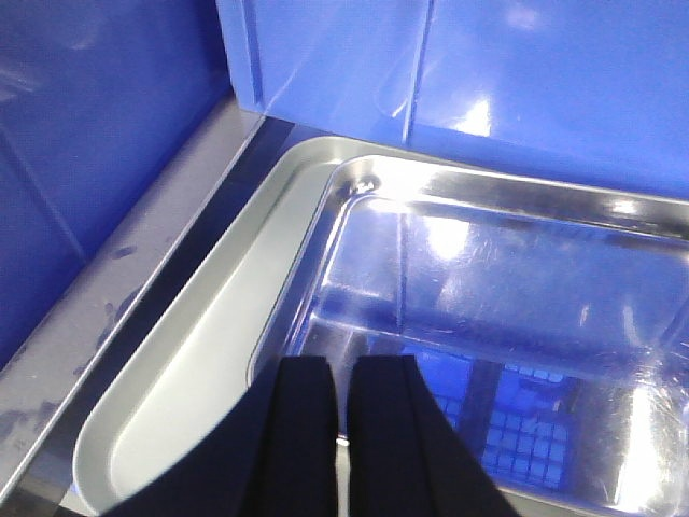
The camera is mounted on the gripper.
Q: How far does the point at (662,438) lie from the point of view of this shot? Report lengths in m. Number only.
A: 0.260
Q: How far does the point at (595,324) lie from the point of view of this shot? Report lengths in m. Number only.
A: 0.298
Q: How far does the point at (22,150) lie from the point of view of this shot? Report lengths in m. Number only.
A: 0.261
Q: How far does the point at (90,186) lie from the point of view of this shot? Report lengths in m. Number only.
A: 0.310
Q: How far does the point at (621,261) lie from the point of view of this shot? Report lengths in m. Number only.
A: 0.327
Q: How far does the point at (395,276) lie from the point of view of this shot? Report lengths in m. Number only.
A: 0.335
